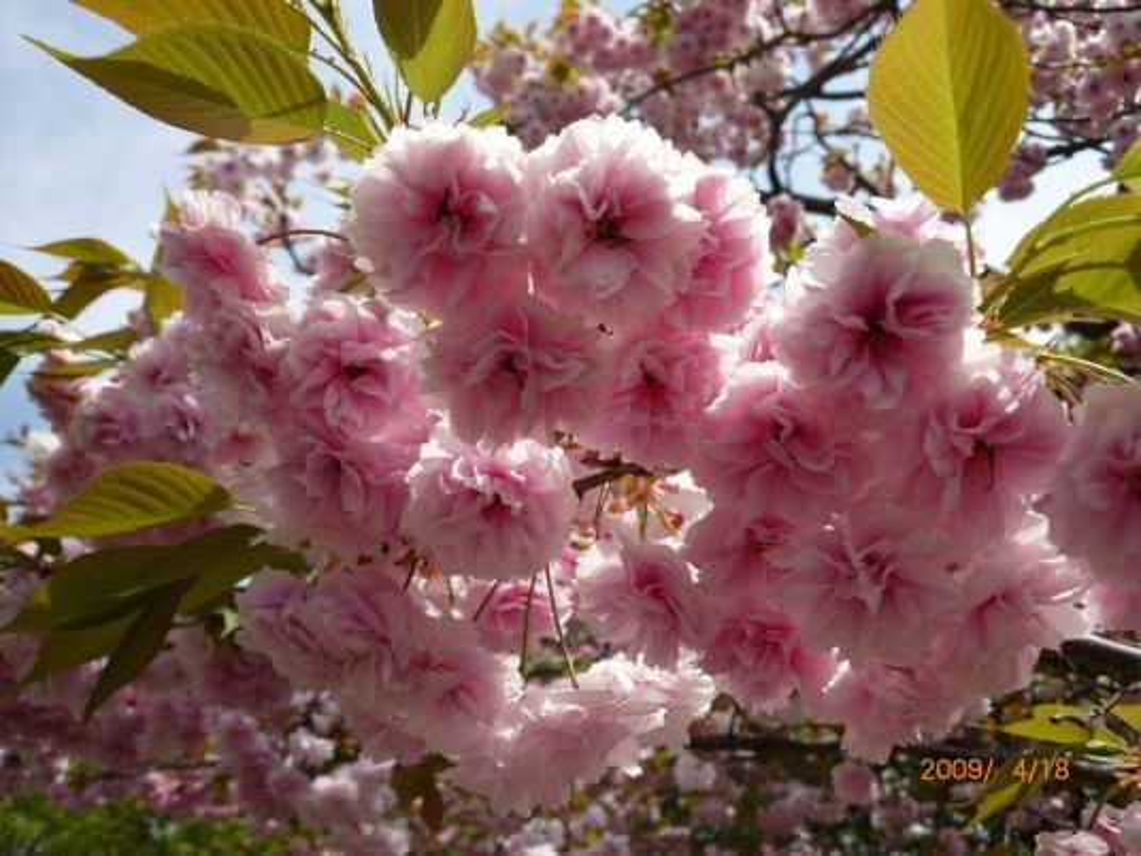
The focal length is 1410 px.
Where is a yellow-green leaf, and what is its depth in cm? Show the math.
Pixel: (211, 84)
Edge pixels: (35, 43), (324, 105)
Apparent size = √((324 − 35)² + (105 − 43)²) = 296 px
True size ≈ 7.7 cm
Depth = focal length × true size / apparent size = 1410 × 7.7 / 296 = 36.7 cm
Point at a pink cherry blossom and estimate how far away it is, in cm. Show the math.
Pixel: (612, 222)
Edge pixels: (592, 118), (629, 326)
Apparent size = √((629 − 592)² + (326 − 118)²) = 211 px
True size ≈ 5.0 cm
Depth = focal length × true size / apparent size = 1410 × 5.0 / 211 = 33.4 cm
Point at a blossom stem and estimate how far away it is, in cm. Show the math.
Pixel: (558, 631)
Edge pixels: (548, 565), (575, 688)
Apparent size = √((575 − 548)² + (688 − 565)²) = 126 px
True size ≈ 3.8 cm
Depth = focal length × true size / apparent size = 1410 × 3.8 / 126 = 42.5 cm
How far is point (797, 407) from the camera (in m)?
0.332
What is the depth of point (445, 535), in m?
0.354
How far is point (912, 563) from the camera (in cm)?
33.0
